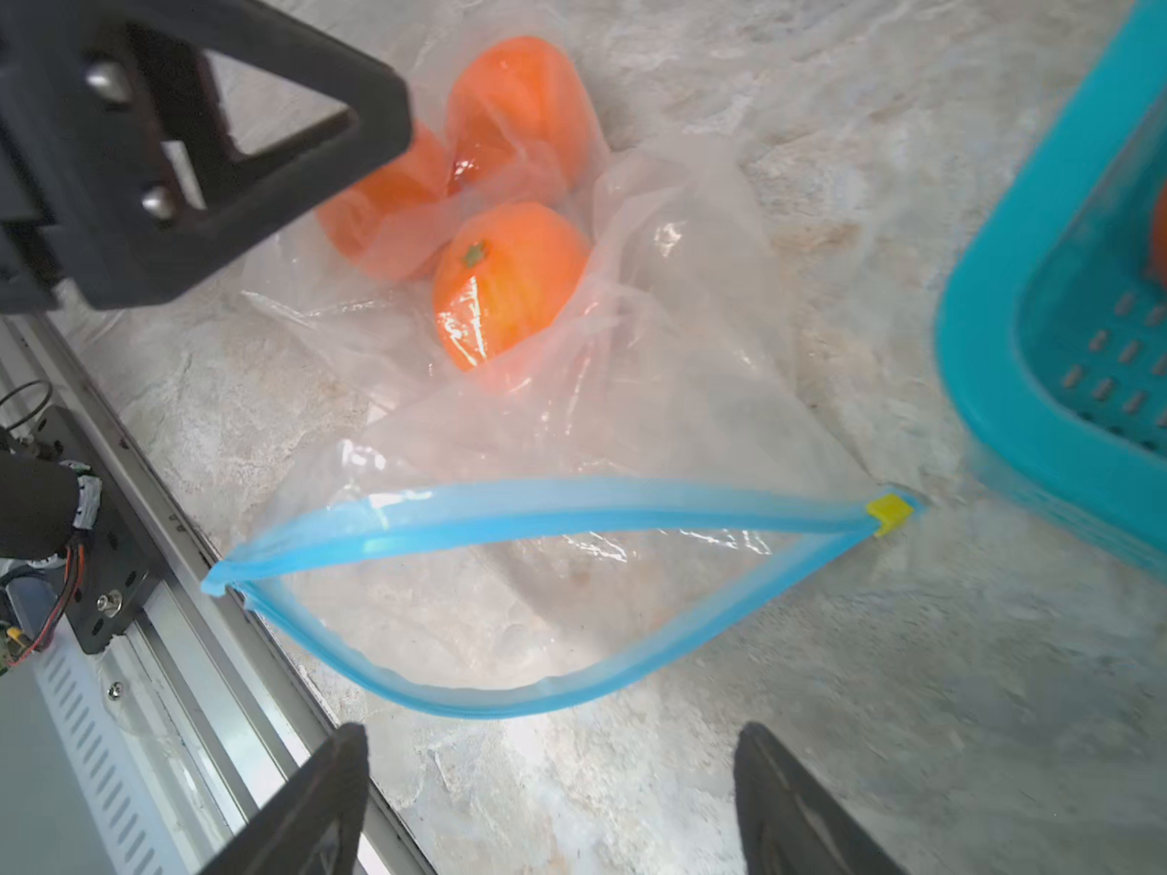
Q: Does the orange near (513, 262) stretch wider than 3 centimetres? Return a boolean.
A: True
